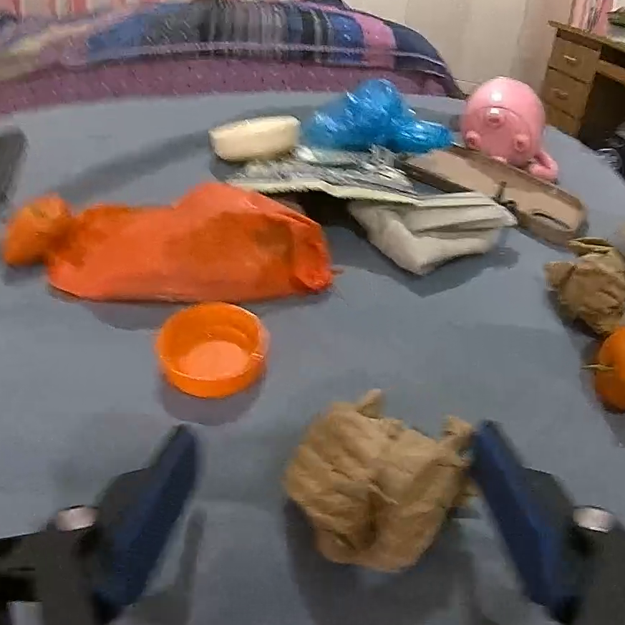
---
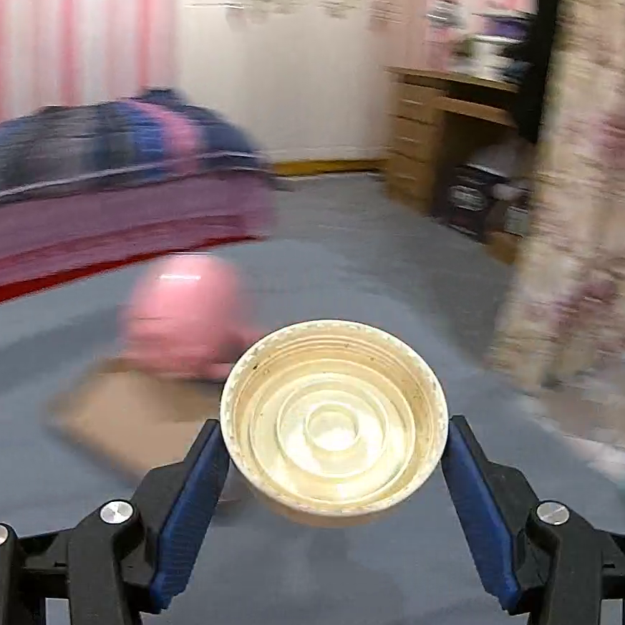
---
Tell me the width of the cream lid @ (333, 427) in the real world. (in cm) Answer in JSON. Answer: {"estimate_cm": 5.8}
